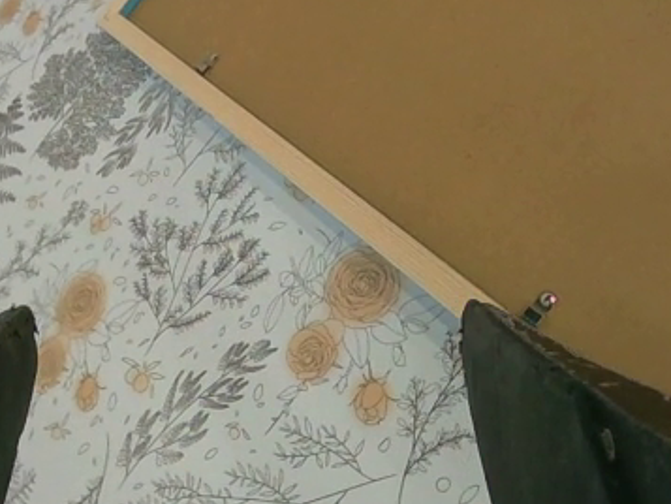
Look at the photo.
Estimate the true distance between the surface at [602, 311] and the surface at [542, 405]. Use a full sentence. From the surface at [602, 311] to the surface at [542, 405] it is 21.1 centimetres.
How do the surface at [602, 311] and the surface at [344, 219] compare, which is closer to the camera? Use a full sentence. Of the surface at [602, 311] and the surface at [344, 219], the one in front from the camera's view is the surface at [602, 311].
Tell me the distance from the camera to the surface at [517, 388]. Use a full sentence. The surface at [517, 388] appears at a camera distance of 12.1 centimetres.
From the camera's viewpoint, is the surface at [386, 448] closer in than the surface at [250, 94]? Return a boolean. true
In this image, is the surface at [542, 405] over 6 centimetres away from the camera? Return a boolean. true
Length of the straight line joining the surface at [386, 448] and the surface at [517, 388]? Use a full sentence. The surface at [517, 388] lies at a distance from the surface at [386, 448] of about 22.3 centimetres.
What distance separates the surface at [29, 102] from the surface at [344, 219]? Use a full sentence. A straight line from the surface at [29, 102] to the surface at [344, 219] would be 29.2 centimetres long.
What distance separates the surface at [29, 102] from the camera? Use a full sentence. The photo places the surface at [29, 102] at a depth of 51.4 centimetres.
